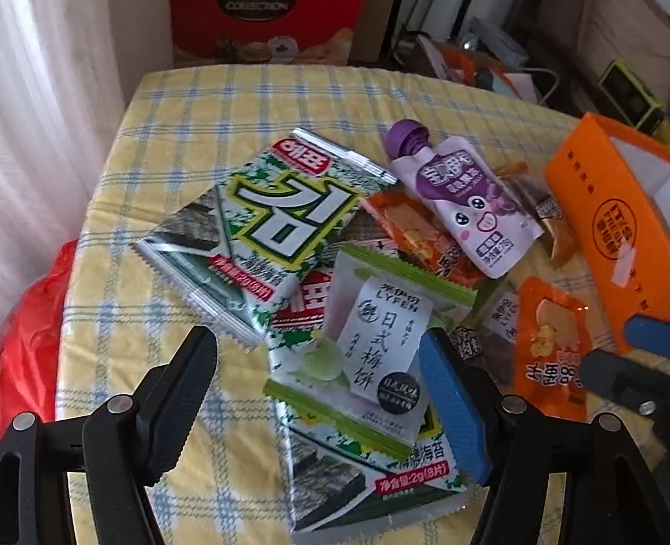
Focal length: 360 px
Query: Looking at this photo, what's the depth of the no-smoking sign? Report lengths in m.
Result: I can't tell, because I don't see any no-smoking sign.
Query: Tell me the distance from the camera to the green-and-white plum-cake packet. Report lengths in m.
Result: I'd estimate 0.143 meters.
Query: Tell me the distance from the viewpoint to pixel (332, 361). Report lengths in m.
Result: Close to 0.138 meters.
Query: Of pixel (290, 40) and pixel (406, 416), which has the smaller depth?
Result: The closer one is pixel (406, 416).
